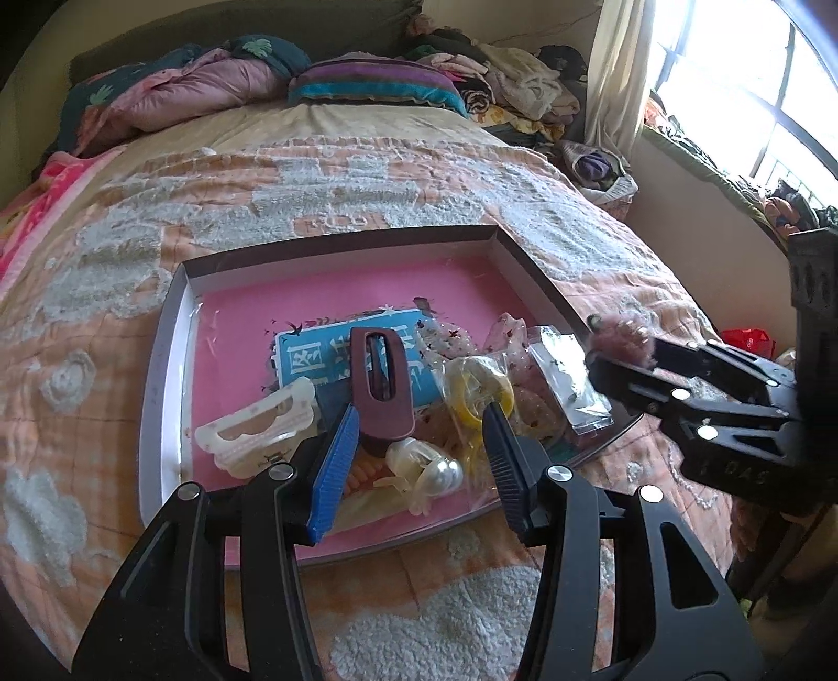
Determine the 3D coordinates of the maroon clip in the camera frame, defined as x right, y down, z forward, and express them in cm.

-1.9, 3.4, 16.5

